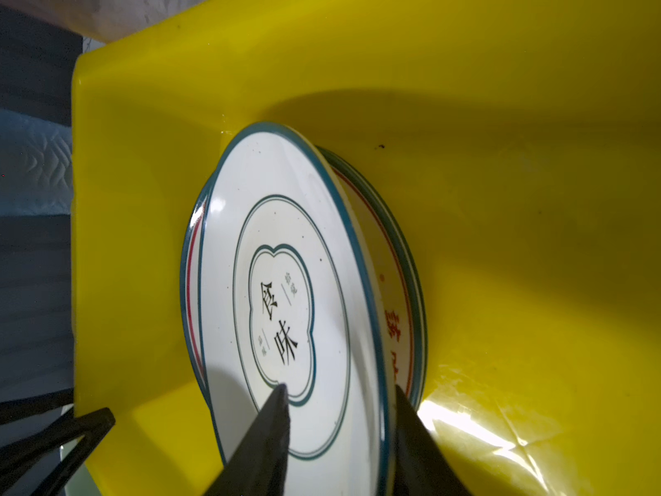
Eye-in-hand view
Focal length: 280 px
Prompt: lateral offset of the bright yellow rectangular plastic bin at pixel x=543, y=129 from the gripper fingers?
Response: 0.087 m right

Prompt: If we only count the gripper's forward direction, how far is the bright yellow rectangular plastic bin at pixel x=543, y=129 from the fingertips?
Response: 0.060 m

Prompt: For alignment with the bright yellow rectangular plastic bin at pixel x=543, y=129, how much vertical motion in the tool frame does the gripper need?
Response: 0.075 m up

